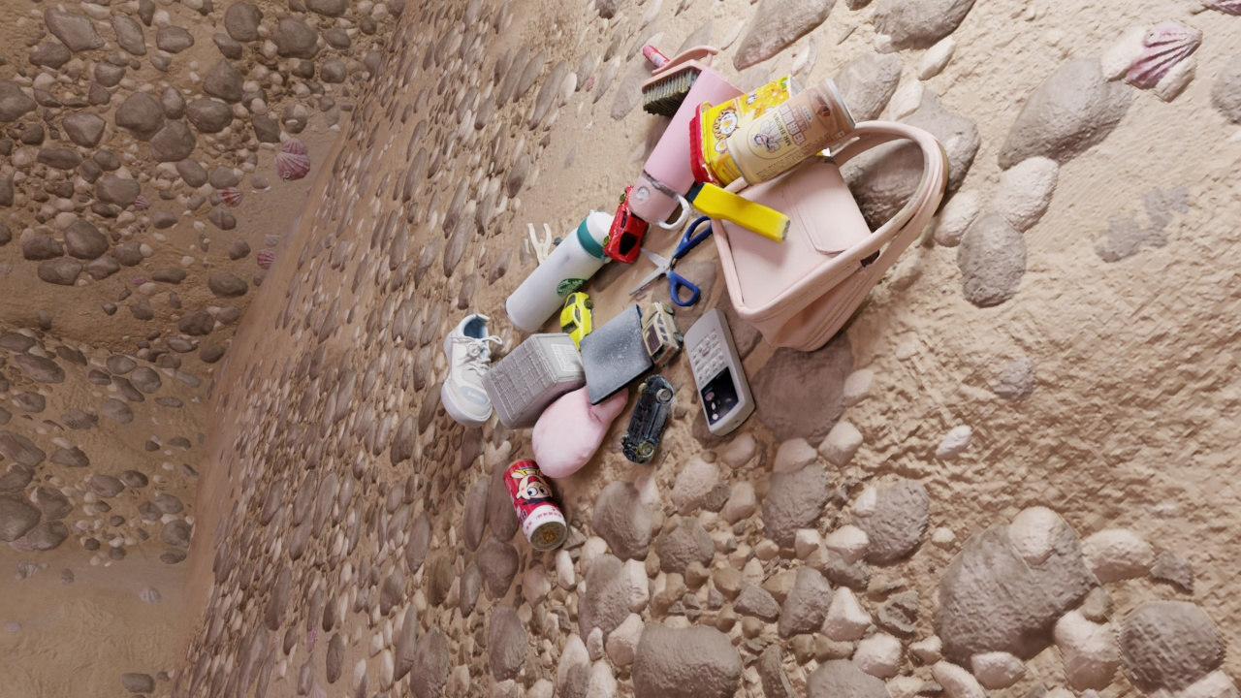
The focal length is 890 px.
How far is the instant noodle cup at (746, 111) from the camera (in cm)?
97.1
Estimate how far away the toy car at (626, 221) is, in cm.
119.4
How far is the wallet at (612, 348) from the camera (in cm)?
112.1
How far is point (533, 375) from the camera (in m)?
1.161
